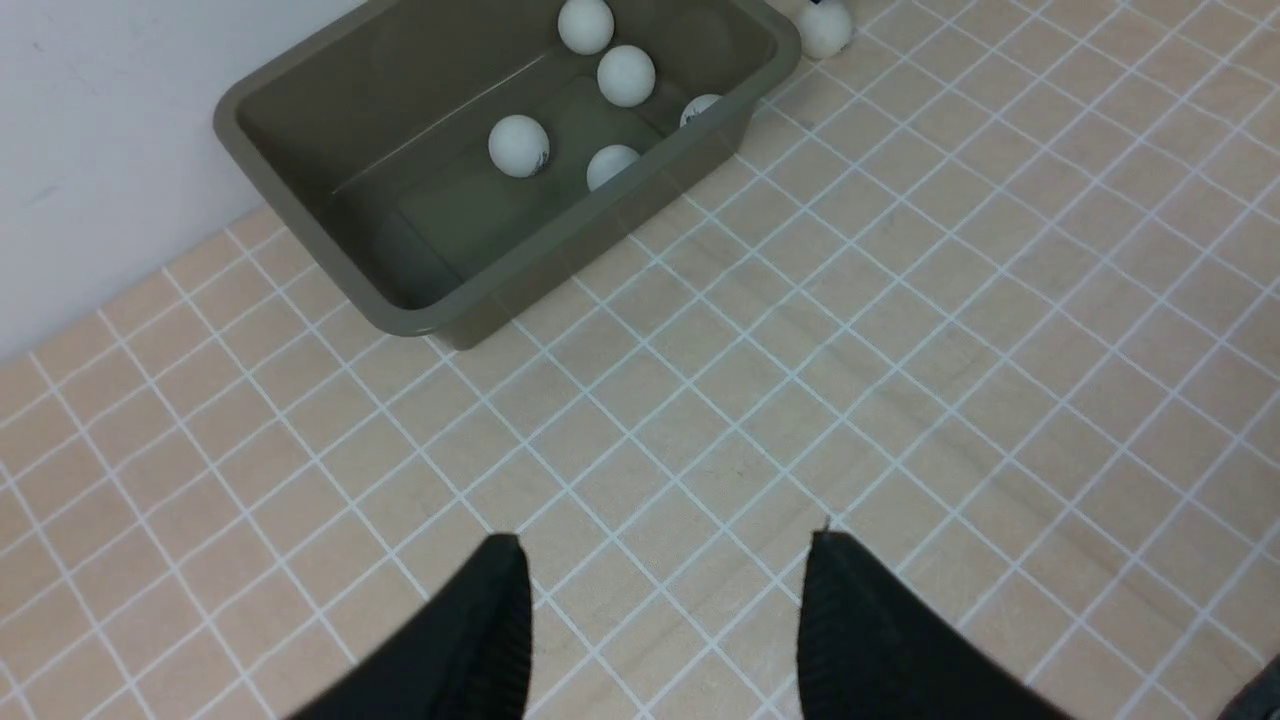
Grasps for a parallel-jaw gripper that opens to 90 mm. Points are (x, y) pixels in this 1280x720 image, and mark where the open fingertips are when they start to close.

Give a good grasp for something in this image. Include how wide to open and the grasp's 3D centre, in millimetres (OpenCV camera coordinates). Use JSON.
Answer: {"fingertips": [[479, 171], [565, 148]], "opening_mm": 60, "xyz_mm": [-83, -144, 614]}

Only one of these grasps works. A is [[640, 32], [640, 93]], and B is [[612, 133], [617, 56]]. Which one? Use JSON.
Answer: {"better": "B", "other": "finger_hits_object"}

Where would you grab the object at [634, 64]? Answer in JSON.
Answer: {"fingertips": [[583, 96], [671, 92]]}

